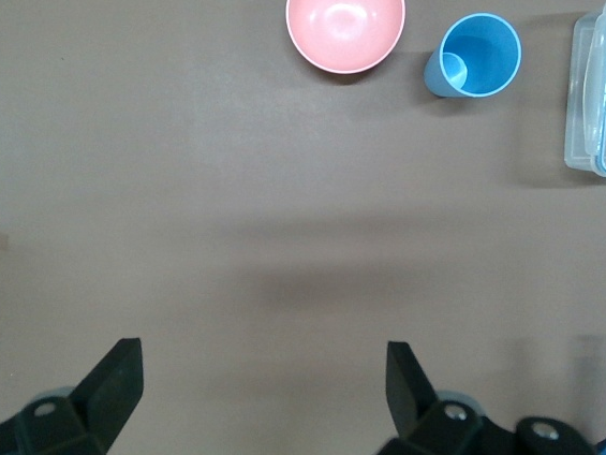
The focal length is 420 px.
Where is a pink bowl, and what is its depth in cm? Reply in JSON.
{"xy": [346, 1], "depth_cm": 50.5}
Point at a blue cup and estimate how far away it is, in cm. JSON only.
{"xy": [475, 62], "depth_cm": 49.8}
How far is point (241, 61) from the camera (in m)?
0.53
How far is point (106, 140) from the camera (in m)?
0.54
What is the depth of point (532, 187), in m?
0.54
